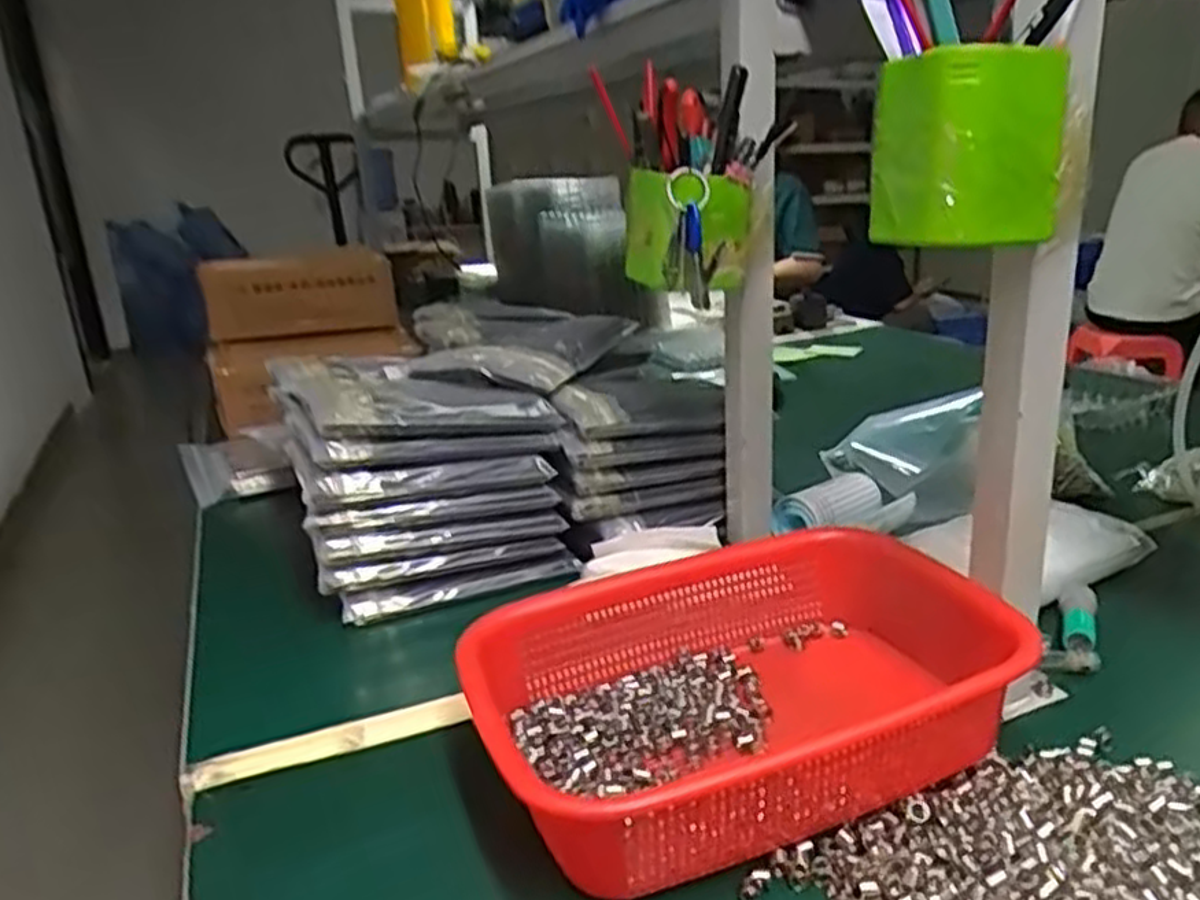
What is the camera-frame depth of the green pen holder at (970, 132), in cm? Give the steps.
Edge pixels: (971, 42), (971, 248)
True span parallel to the image plane ≈ 9.5 cm
Span in pixels = 248 - 42 = 206 px
Focal length ≈ 920 px
Depth = focal length × true span / span in pixels = 920 × 9.5 / 206 = 42.4 cm
